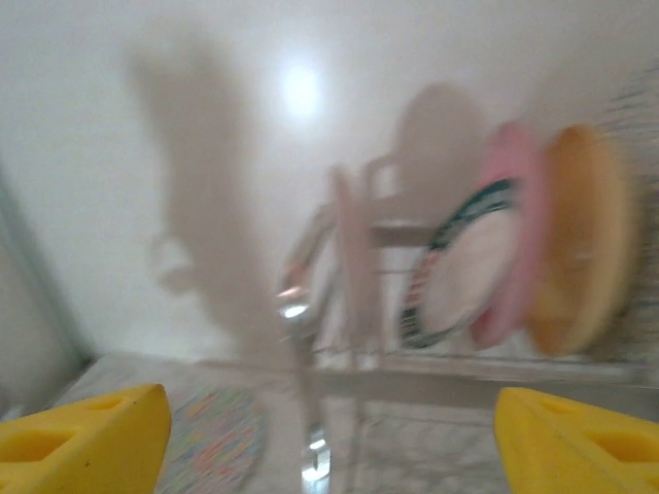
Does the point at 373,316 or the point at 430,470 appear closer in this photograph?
the point at 373,316

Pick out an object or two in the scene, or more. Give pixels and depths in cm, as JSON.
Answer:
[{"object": "pink plate", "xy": [531, 228], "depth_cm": 26.0}, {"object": "dish rack", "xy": [360, 377], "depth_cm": 29.9}, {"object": "teal-rimmed plate", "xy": [463, 278], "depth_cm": 37.6}, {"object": "tan-orange plate", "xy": [582, 236], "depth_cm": 27.4}]

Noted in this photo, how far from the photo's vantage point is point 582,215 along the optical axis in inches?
11.06

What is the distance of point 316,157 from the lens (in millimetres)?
557

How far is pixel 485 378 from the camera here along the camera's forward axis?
0.280 metres

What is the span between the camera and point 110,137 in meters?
0.627

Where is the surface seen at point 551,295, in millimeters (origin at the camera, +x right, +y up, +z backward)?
(156, -32, -283)

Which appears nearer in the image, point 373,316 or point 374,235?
point 373,316

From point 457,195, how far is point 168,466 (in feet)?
1.969

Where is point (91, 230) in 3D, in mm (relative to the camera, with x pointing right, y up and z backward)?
(-439, 37, -742)

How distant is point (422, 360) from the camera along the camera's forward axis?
0.304m

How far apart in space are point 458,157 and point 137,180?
0.497 m

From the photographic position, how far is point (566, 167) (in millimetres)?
327

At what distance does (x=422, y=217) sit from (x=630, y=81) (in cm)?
27.1

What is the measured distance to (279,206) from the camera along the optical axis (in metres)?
0.613

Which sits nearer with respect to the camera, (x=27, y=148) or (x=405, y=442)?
(x=405, y=442)

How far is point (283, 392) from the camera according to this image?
757 mm

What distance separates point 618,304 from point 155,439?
295mm
